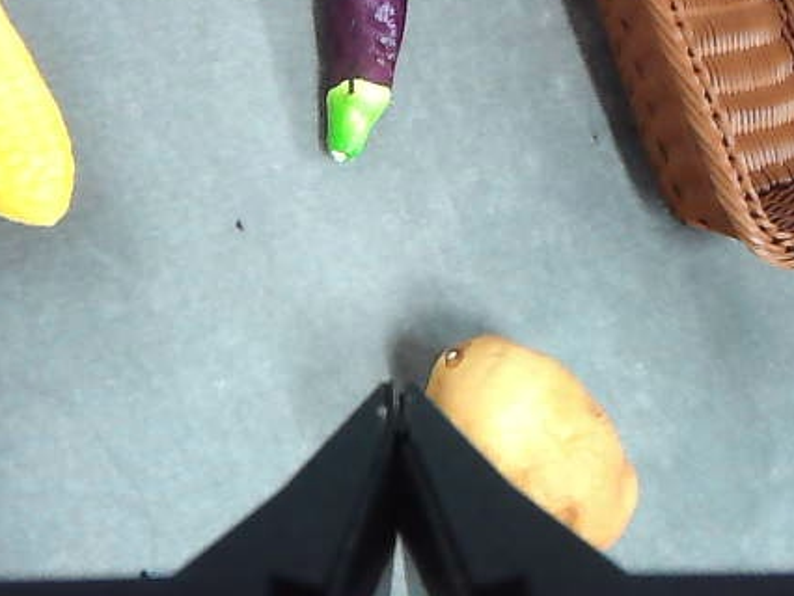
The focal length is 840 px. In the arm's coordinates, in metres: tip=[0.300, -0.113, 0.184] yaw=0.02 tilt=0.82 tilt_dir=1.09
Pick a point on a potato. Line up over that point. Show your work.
Potato: at (539, 436)
Spot straight below the gripper: (156, 478)
Offset right in the image ≈ 0.115 m
Offset up in the image ≈ 0.014 m
Image right, in the arm's axes = (cos(yaw), sin(yaw)) = (cos(0.02), sin(0.02)) = (1.000, 0.020)
Image up, in the arm's axes = (-sin(yaw), cos(yaw)) = (-0.020, 1.000)
Move = offset right * image right + offset up * image up = 0.115 * (1.000, 0.020) + 0.014 * (-0.020, 1.000) = (0.115, 0.016) m
Goal = tip + move = (0.300, -0.113) + (0.115, 0.016) = (0.415, -0.097) m
Length of the move = sqrt(0.115^2 + 0.016^2) = 0.116 m
Lined up before moving (within 0.02 m)? 0.116 >= 0.02, so no
